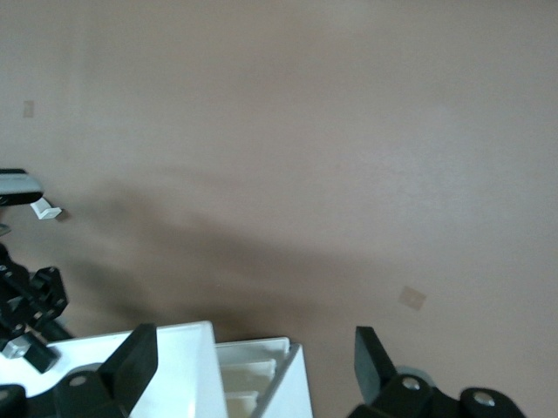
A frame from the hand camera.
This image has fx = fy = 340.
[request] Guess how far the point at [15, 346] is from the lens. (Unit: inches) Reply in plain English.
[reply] Measured from the camera, the point at [15, 346] is 12.8 inches away.
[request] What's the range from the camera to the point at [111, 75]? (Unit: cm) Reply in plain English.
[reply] The z-distance from the camera to the point at [111, 75] is 55.1 centimetres.
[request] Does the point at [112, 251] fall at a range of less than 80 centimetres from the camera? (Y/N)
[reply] Y.
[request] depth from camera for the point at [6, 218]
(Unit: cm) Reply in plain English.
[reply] The depth of the point at [6, 218] is 60.2 centimetres.
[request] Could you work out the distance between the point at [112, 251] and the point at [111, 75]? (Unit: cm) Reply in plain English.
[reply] A string stretched from the point at [112, 251] to the point at [111, 75] would measure 29.0 centimetres.
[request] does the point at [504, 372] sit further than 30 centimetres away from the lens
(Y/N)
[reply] Y.
